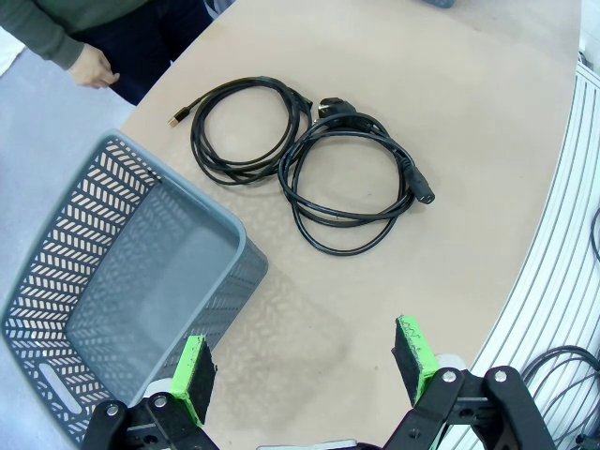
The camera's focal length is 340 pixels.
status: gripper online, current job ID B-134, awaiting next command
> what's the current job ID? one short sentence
The current job ID is B-134.
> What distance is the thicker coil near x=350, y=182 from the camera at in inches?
15.7 inches
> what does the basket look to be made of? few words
Grey plastic
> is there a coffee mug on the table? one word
No
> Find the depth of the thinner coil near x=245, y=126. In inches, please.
17.4 inches
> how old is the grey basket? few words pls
Can't tell from the photo
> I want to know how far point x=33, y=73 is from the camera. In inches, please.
68.6 inches
